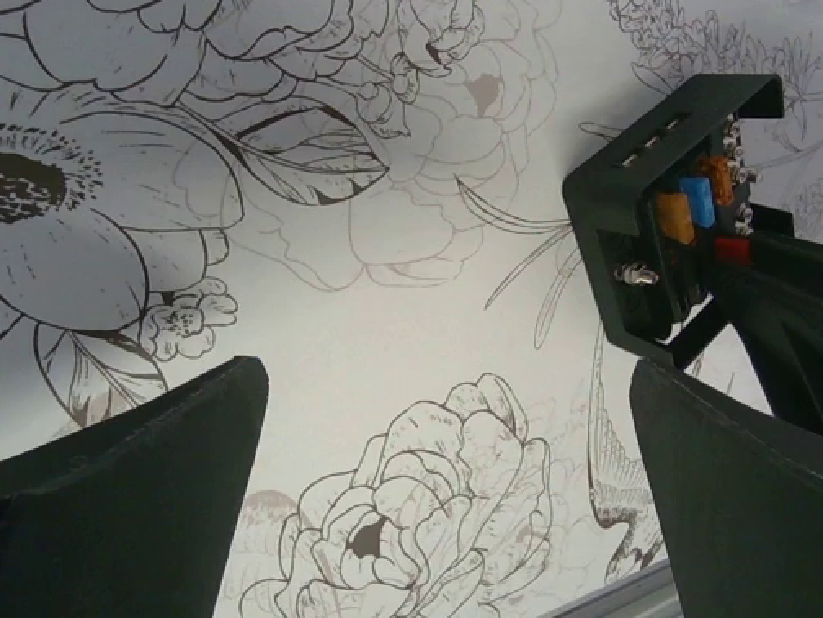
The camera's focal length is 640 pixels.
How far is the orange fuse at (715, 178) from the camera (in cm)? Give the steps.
Real size ≈ 1.9 cm
Edges: (711, 156), (720, 205)
Size in the image = √((720 - 711)² + (205 - 156)²) = 50 px
Distance from the camera = focal length × real size / size in the image = 640 × 1.9 / 50 = 24.3 cm
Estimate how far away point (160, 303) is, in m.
0.16
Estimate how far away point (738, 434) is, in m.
0.10
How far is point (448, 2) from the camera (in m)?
0.18
